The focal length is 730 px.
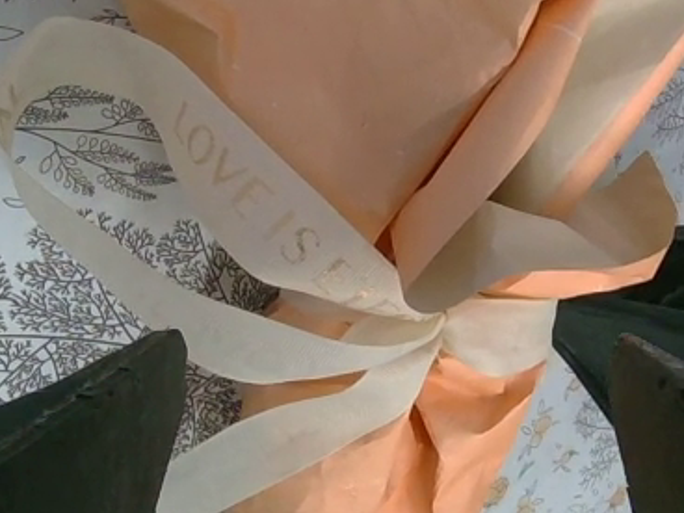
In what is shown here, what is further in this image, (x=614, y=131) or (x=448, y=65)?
(x=614, y=131)

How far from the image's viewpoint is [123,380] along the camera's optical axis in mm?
120

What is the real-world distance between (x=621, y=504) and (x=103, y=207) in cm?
41.1

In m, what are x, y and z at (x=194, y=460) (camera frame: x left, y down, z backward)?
(0.047, 0.065, -0.237)

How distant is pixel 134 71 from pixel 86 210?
57 millimetres

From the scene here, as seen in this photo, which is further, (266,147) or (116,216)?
(116,216)

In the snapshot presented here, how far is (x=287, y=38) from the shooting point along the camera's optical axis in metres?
0.166

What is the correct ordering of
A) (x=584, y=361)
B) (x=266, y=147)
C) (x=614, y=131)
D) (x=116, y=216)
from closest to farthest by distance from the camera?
1. (x=266, y=147)
2. (x=614, y=131)
3. (x=116, y=216)
4. (x=584, y=361)

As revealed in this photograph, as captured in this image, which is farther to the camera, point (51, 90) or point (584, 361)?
point (584, 361)

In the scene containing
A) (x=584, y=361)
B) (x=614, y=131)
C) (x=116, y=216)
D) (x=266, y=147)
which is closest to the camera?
(x=266, y=147)

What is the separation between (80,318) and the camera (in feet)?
0.737

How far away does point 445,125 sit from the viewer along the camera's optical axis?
16.4cm

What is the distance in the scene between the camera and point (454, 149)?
6.47 inches

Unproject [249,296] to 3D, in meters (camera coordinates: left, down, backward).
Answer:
(0.031, 0.014, -0.254)

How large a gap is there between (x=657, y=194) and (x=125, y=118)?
0.160 metres

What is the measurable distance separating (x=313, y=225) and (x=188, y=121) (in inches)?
1.38

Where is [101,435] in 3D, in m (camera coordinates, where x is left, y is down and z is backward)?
(0.036, 0.027, -0.111)

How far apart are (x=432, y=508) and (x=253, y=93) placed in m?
0.162

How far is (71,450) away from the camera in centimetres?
10.2

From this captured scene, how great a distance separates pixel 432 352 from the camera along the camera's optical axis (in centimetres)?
20.0

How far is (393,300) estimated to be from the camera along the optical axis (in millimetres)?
172

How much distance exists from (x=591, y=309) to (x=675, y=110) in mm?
161

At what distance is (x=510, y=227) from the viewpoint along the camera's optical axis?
0.166m
